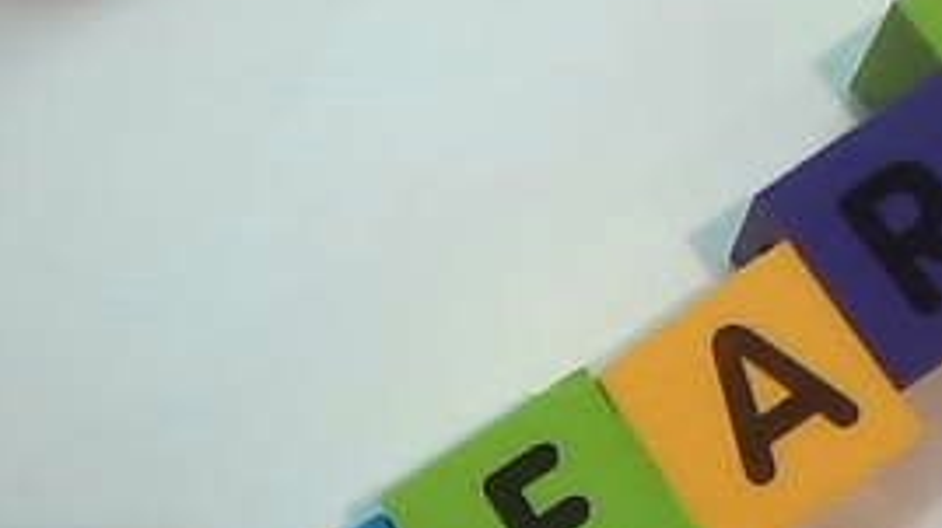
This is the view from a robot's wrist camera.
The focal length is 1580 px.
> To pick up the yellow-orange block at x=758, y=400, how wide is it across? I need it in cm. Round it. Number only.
5
